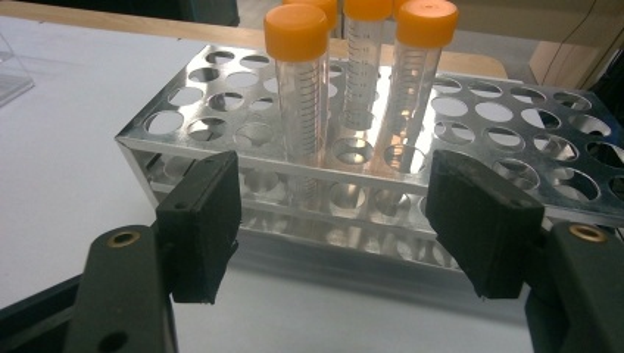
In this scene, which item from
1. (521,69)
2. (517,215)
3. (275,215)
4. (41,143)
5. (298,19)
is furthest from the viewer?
(521,69)

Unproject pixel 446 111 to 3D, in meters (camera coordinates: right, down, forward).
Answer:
(0.072, -0.035, 0.170)

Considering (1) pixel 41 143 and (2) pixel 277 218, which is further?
(1) pixel 41 143

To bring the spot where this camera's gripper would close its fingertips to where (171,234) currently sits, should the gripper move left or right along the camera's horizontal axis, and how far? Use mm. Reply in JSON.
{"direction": "left", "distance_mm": 40}

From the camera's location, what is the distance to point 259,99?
0.565 feet

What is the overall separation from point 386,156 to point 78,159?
0.767 feet

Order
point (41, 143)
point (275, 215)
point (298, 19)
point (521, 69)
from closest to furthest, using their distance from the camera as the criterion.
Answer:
point (298, 19) < point (275, 215) < point (41, 143) < point (521, 69)

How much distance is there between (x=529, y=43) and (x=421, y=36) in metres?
2.515

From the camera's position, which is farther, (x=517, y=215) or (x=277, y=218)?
(x=277, y=218)

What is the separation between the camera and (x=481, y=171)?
0.085 m

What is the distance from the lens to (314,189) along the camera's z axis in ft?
0.505

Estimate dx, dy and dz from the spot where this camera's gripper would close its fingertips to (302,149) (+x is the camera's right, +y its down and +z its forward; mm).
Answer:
(-13, -18, 26)

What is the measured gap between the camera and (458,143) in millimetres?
151

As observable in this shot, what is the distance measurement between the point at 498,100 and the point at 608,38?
4.871 feet

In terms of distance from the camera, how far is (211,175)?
0.282 feet

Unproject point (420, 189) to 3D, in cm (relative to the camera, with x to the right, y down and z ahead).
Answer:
(4.5, 0.5, 13.4)

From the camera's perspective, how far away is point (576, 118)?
0.168 m

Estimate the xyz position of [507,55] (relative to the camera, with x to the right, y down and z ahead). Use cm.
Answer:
(119.5, -74.3, 194.5)

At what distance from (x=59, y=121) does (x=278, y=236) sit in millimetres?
235

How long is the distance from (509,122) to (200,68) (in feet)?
0.578

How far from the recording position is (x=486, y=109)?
0.171 m

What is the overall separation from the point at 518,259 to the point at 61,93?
0.384 metres

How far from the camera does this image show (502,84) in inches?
7.52

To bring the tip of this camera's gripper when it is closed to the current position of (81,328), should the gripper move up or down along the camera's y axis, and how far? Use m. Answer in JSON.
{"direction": "down", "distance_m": 0.016}

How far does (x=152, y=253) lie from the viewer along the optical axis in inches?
2.50

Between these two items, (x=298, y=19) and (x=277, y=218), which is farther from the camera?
(x=277, y=218)

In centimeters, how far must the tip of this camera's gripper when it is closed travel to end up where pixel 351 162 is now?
3.2
